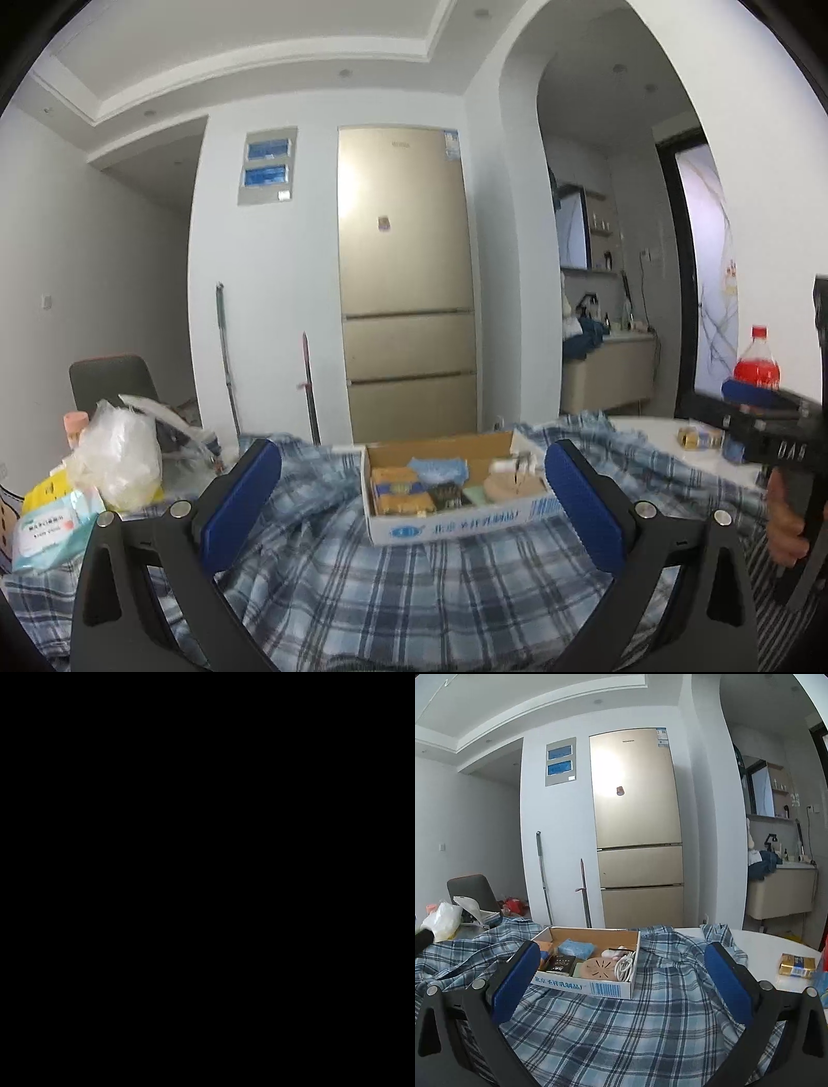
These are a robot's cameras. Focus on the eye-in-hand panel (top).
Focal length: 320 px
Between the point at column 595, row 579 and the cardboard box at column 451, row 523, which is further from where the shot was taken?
The cardboard box at column 451, row 523
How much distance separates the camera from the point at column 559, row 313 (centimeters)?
141.2cm
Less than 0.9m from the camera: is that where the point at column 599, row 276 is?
No
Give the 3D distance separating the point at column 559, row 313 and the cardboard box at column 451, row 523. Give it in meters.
1.355m
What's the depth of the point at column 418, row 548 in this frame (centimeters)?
27.4cm
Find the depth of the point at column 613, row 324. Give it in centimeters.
192.1cm
